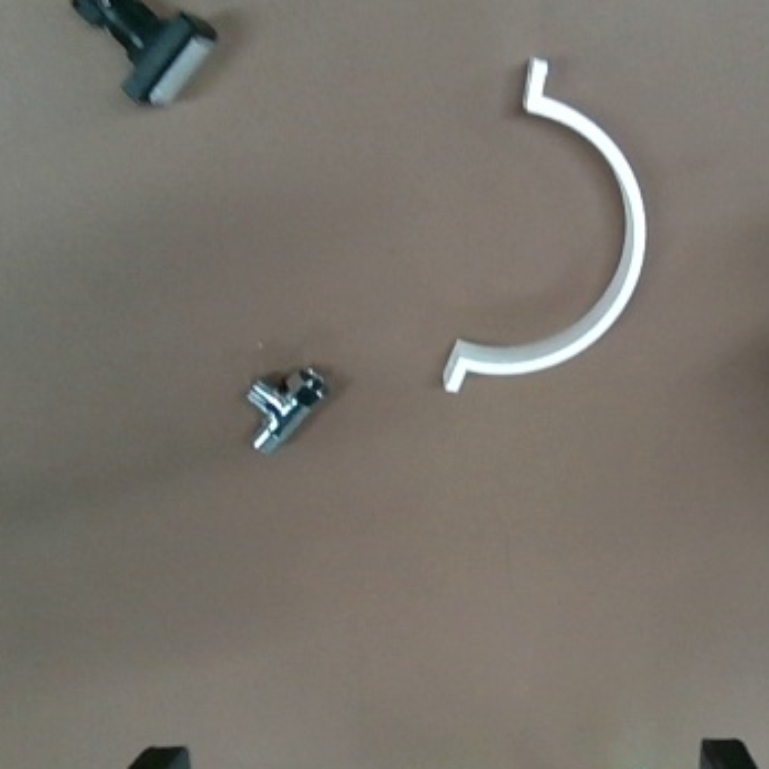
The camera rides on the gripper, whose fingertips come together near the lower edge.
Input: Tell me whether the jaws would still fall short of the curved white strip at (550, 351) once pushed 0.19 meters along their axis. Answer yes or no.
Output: Yes
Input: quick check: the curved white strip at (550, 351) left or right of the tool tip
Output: Right
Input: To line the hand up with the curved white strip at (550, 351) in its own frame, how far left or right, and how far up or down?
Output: 0.037 meters right, 0.083 meters up
